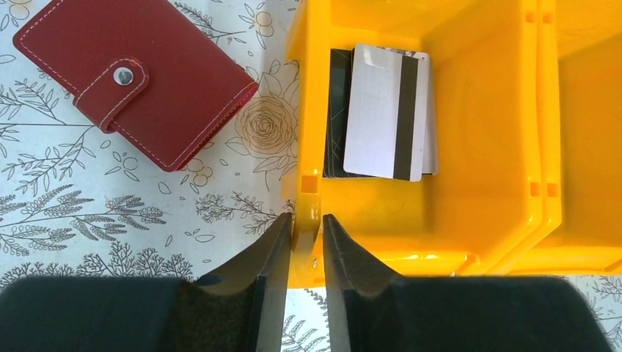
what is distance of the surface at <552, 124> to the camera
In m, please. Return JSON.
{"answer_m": 0.157}
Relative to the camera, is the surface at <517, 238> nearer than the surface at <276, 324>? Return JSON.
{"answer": false}
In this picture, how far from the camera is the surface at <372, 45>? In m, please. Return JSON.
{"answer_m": 0.204}
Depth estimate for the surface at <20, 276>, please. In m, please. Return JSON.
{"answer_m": 0.171}
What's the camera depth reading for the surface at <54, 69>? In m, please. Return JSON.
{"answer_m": 0.163}
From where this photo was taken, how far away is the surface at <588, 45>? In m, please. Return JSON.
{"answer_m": 0.233}
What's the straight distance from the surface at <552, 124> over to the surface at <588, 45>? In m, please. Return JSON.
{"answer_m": 0.135}
